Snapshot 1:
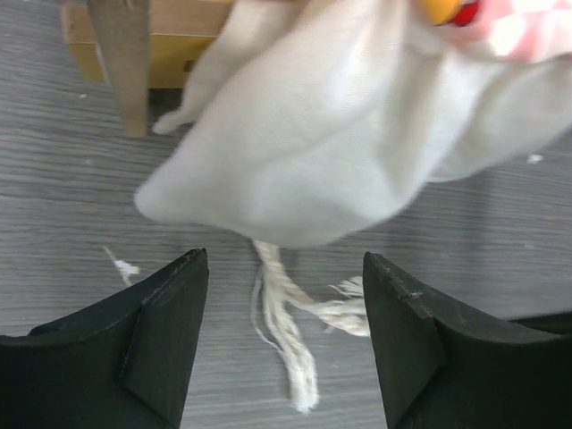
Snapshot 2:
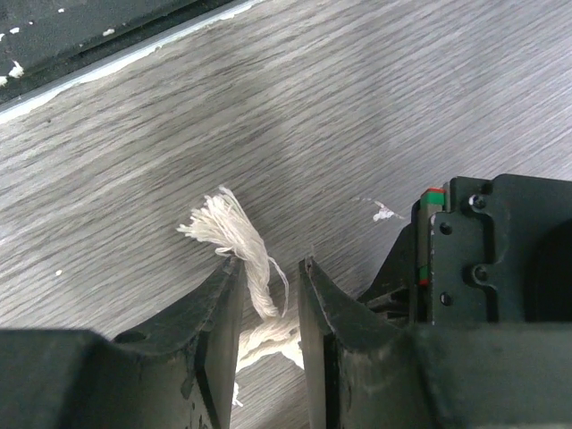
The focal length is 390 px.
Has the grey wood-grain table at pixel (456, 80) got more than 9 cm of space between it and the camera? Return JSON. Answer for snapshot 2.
{"estimate": true}
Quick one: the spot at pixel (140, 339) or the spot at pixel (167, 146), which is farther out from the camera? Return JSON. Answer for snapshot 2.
{"estimate": "spot at pixel (167, 146)"}
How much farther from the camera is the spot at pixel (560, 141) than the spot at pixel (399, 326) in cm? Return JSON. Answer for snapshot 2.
{"estimate_cm": 8.2}
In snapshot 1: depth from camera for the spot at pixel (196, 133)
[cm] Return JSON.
{"estimate_cm": 10.1}
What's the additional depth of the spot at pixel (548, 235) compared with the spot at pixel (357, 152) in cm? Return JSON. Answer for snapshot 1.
{"estimate_cm": 16.7}
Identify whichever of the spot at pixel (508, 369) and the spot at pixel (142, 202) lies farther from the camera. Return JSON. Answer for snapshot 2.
{"estimate": "spot at pixel (142, 202)"}
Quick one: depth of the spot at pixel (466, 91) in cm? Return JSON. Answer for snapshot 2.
{"estimate_cm": 16.1}
